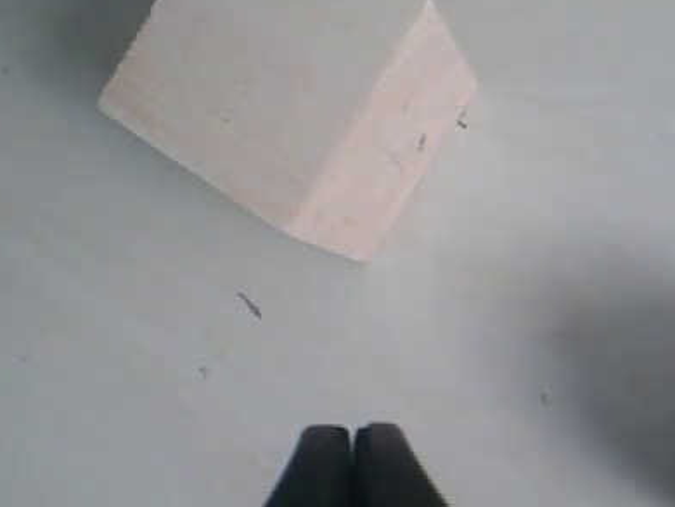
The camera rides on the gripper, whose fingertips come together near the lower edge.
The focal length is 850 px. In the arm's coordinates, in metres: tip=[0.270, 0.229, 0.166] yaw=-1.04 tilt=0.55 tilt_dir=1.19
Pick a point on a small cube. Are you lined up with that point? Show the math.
Small cube: at (300, 78)
Going straight down, the gripper lands at: (527, 388)
Error right in the picture ~ -0.056 m
Error up in the picture ~ 0.093 m
Picture right, in the arm's axes = (cos(yaw), sin(yaw)) = (cos(-1.04), sin(-1.04)) = (0.506, -0.862)
Picture up, in the arm's axes = (-sin(yaw), cos(yaw)) = (0.862, 0.506)
Move = error right * picture right + error up * picture up = -0.056 * (0.506, -0.862) + 0.093 * (0.862, 0.506) = (0.052, 0.095) m
New position = tip + move = (0.270, 0.229) + (0.052, 0.095) = (0.322, 0.324) m
Distance to move = sqrt(0.052**2 + 0.095**2) = 0.108 m
Lined up (within 0.02 m)? 0.108 >= 0.02, so no
